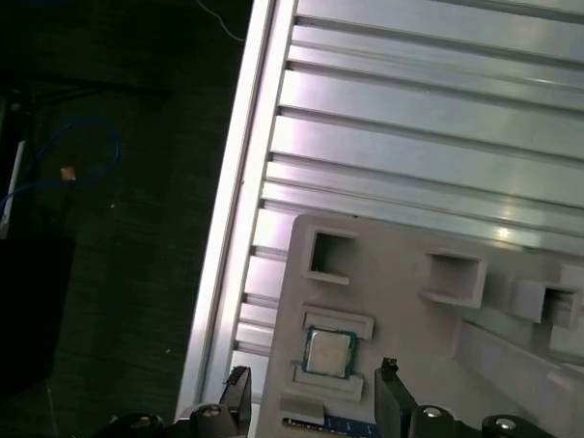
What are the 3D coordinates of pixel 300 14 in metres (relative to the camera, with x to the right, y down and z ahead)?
(0.007, -0.175, 0.330)

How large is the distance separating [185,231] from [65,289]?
0.43 metres

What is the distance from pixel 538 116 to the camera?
0.32m

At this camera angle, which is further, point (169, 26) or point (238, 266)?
point (169, 26)

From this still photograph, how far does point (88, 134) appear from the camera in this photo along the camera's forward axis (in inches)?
47.96

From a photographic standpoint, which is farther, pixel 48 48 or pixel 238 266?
pixel 48 48

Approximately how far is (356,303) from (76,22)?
55.16 inches

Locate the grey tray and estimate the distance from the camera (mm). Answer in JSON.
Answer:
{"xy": [398, 254], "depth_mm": 309}

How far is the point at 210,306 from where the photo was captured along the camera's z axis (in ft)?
1.04

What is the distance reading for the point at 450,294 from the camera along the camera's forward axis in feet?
0.95

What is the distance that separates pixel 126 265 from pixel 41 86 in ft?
2.04

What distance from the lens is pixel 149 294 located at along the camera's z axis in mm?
1172

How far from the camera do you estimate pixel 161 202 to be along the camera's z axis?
1.19 m

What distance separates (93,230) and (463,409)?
118.4cm

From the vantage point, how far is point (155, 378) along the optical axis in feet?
3.78

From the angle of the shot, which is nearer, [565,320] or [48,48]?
[565,320]

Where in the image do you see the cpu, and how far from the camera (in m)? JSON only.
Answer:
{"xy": [327, 352], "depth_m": 0.292}

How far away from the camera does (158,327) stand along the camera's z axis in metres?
1.16

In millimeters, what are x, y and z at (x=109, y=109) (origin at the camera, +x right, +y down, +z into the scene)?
(-583, -350, 1221)
